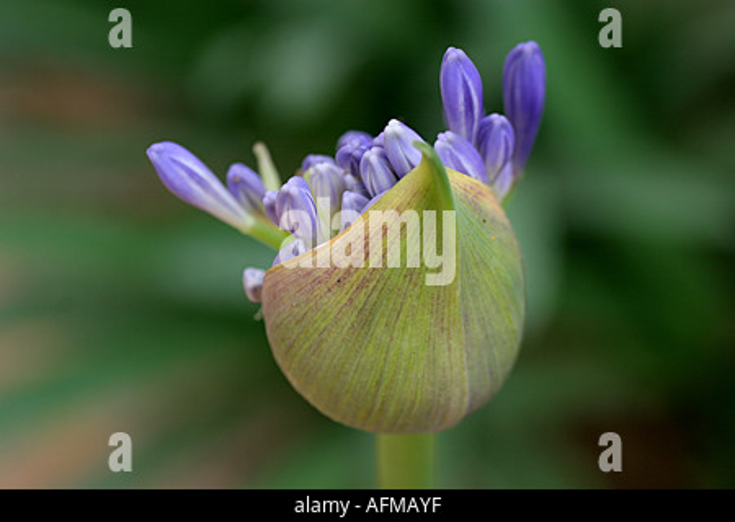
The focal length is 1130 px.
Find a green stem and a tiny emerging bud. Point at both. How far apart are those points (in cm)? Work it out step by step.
Green stem: pixel (405, 460), depth ≈ 19.9 cm
Tiny emerging bud: pixel (525, 97), depth ≈ 19.2 cm
Gap in the image plane ≈ 6.6 cm
Depth gap = 19.9 - 19.2 = 0.7 cm
Straight-line distance = sqrt(gap in the image plane^2 + depth gap^2) = sqrt(6.6^2 + 0.7^2) = 6.6 cm
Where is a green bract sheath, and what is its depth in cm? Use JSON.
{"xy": [404, 309], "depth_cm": 16.6}
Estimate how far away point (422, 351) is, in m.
0.168
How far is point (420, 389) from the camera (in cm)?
17.2
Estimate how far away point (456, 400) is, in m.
0.174
